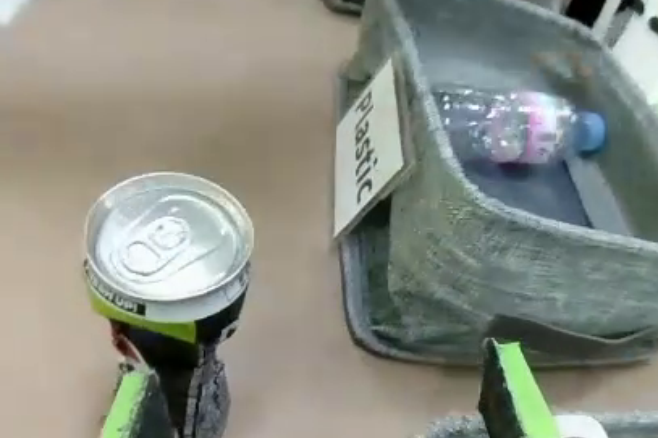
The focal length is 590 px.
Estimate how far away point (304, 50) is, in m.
0.505
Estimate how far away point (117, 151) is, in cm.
38.4
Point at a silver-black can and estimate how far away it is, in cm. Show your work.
Pixel: (170, 240)
Edges: (92, 306), (238, 323)
Span in pixels = √((238 − 92)² + (323 − 306)²) = 147 px
Real span ≈ 4.6 cm
Depth = focal length × real span ÷ span in pixels = 590 × 4.6 ÷ 147 = 18.5 cm
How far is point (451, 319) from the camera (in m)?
0.282
